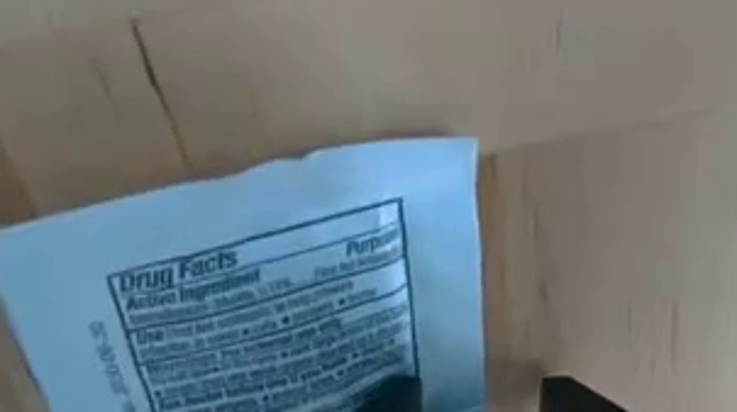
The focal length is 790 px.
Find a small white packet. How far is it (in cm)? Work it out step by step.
Position in the image: (223, 303)
Edge pixels: (52, 409), (478, 295)
Size in pixels = sqrt((478 - 52)**2 + (409 - 295)**2) = 441 px
Actual size ~ 5.9 cm
Depth = focal length * actual size / size in pixels = 790 * 5.9 / 441 = 10.6 cm
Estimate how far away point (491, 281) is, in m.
0.100
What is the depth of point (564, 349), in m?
0.107
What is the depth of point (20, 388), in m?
0.104
